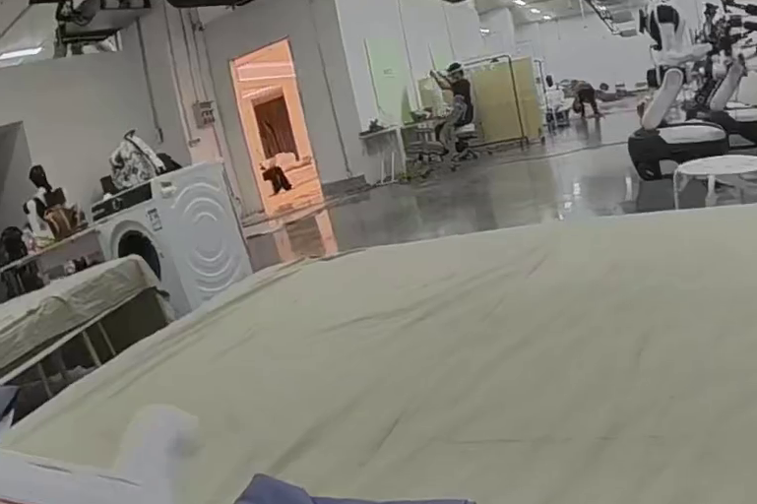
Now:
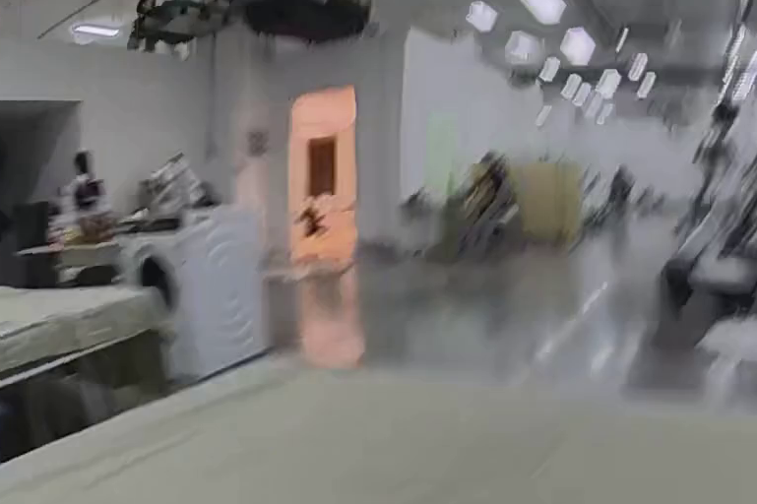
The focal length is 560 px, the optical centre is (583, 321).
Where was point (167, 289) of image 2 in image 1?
[150, 256]
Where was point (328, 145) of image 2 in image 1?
[275, 100]
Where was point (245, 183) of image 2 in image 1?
[203, 152]
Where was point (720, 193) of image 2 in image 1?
[673, 60]
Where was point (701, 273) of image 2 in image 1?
[668, 135]
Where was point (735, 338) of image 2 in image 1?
[709, 165]
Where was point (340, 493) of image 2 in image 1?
[347, 331]
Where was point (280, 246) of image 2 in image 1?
[251, 207]
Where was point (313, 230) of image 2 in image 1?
[280, 186]
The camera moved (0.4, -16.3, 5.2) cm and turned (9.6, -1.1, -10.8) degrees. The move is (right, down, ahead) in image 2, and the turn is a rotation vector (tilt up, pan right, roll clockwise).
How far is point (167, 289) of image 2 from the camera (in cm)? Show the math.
In image 1: (150, 256)
Lens distortion: too large to triangulate
Depth ~ 229.6 cm
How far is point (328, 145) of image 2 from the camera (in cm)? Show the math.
In image 1: (275, 100)
Lens distortion: too large to triangulate
Depth ~ 720.6 cm
